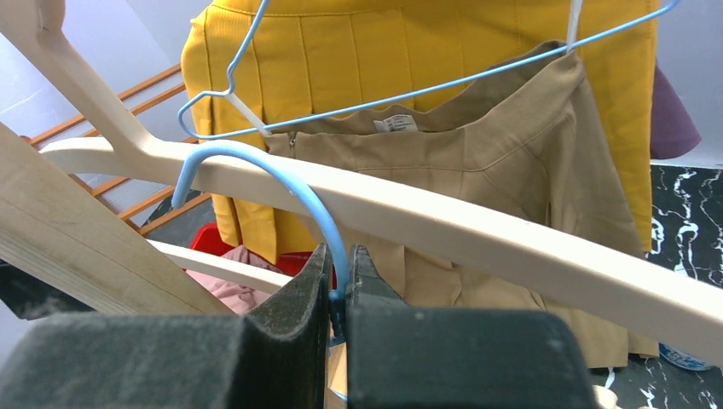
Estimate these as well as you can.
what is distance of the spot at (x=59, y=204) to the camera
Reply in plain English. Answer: Looking through the camera, the spot at (x=59, y=204) is about 8.7 cm away.
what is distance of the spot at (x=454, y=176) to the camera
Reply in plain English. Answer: Looking through the camera, the spot at (x=454, y=176) is about 37.1 cm away.
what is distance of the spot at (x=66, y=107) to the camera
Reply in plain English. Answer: Looking through the camera, the spot at (x=66, y=107) is about 75.5 cm away.
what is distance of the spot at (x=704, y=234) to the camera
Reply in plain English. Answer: Looking through the camera, the spot at (x=704, y=234) is about 50.9 cm away.
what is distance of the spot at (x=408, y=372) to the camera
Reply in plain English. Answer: Looking through the camera, the spot at (x=408, y=372) is about 3.0 cm away.
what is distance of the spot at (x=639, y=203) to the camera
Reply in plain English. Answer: Looking through the camera, the spot at (x=639, y=203) is about 37.7 cm away.
